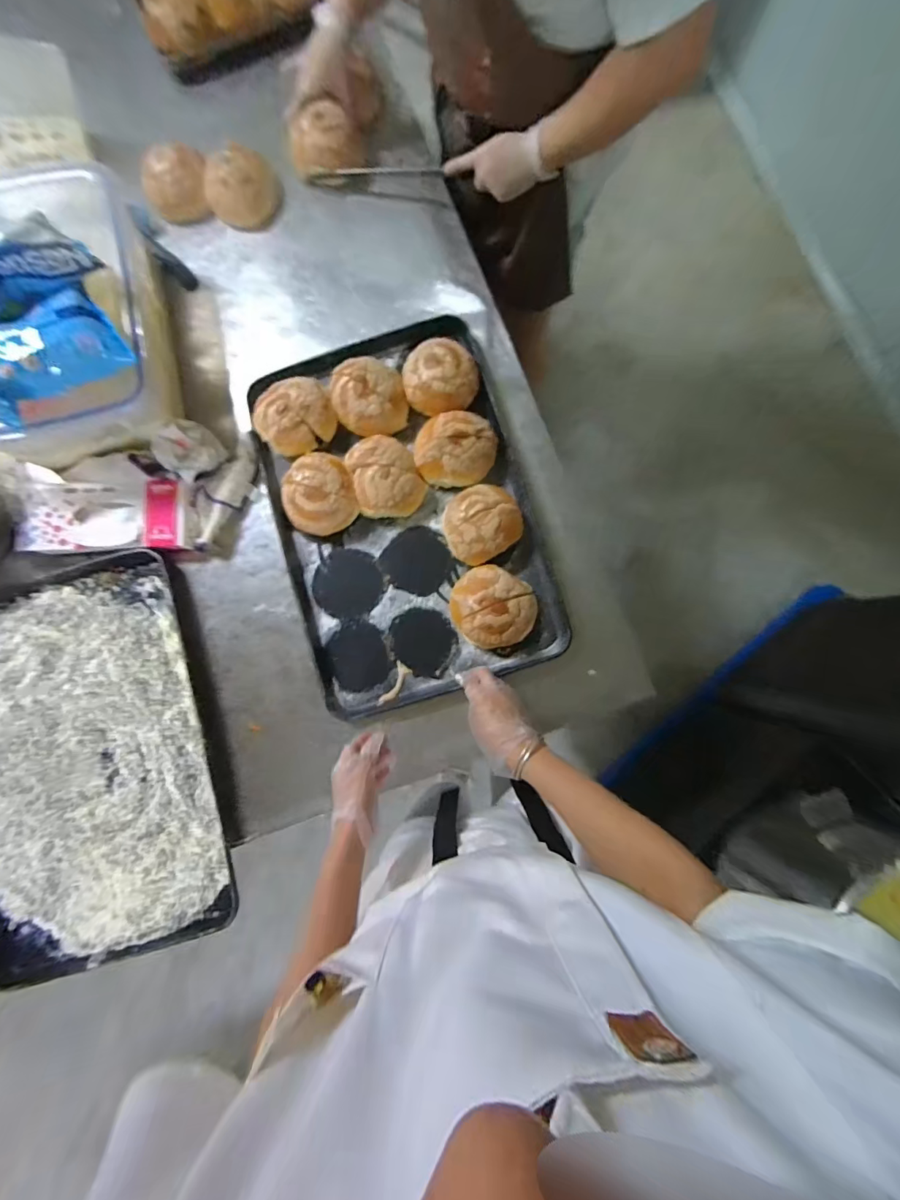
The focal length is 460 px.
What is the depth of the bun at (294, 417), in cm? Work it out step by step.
Edges: (251, 418), (337, 418)
Actual size ≈ 14.1 cm
Apparent size = 337 − 251 = 86 px
Depth = focal length × actual size / apparent size = 460 × 14.1 / 86 = 75.4 cm
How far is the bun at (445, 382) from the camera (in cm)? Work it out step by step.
Edges: (438, 337), (438, 415)
Actual size ≈ 12.6 cm
Apparent size = 415 − 337 = 78 px
Depth = focal length × actual size / apparent size = 460 × 12.6 / 78 = 74.3 cm
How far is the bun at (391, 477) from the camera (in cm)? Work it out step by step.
Edges: (374, 435), (400, 519)
Actual size ≈ 14.1 cm
Apparent size = √((400 − 374)² + (519 − 435)²) = 88 px
Depth = focal length × actual size / apparent size = 460 × 14.1 / 88 = 73.7 cm
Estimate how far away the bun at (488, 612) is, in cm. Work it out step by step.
Edges: (448, 607), (538, 607)
Actual size ≈ 13.9 cm
Apparent size = 538 − 448 = 90 px
Depth = focal length × actual size / apparent size = 460 × 13.9 / 90 = 71.0 cm
